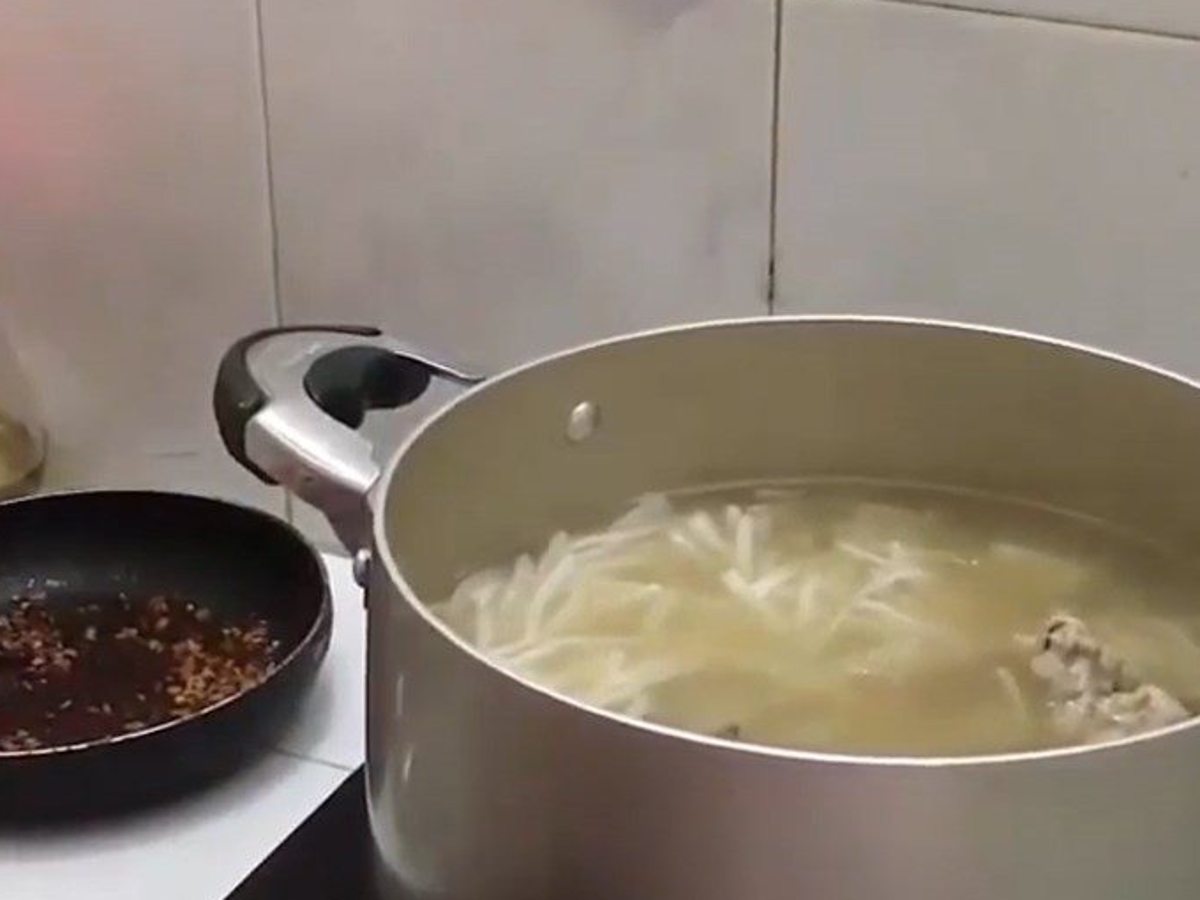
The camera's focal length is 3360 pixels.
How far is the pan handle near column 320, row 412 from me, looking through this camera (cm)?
86
